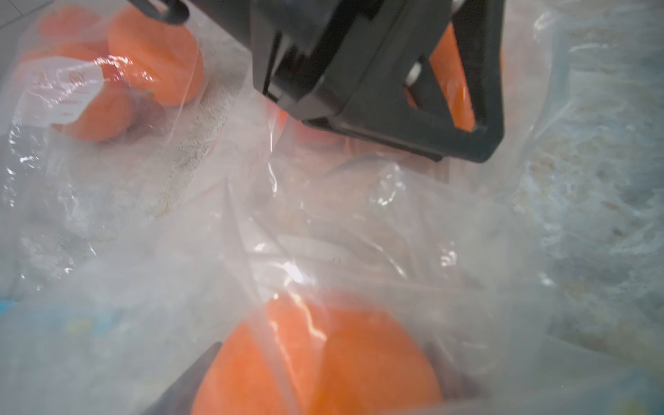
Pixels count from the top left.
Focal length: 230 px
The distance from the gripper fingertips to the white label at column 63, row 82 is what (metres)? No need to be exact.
0.27 metres
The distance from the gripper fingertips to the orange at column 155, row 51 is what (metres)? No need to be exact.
0.26 metres
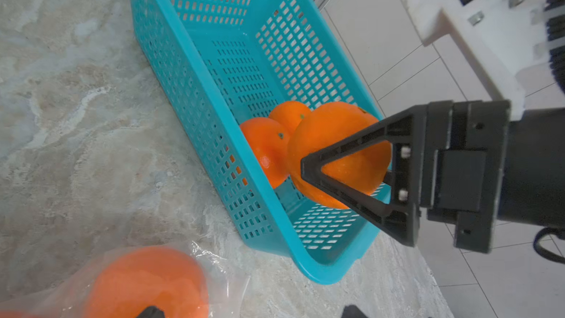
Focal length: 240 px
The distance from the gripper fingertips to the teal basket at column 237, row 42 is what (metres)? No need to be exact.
0.39 metres
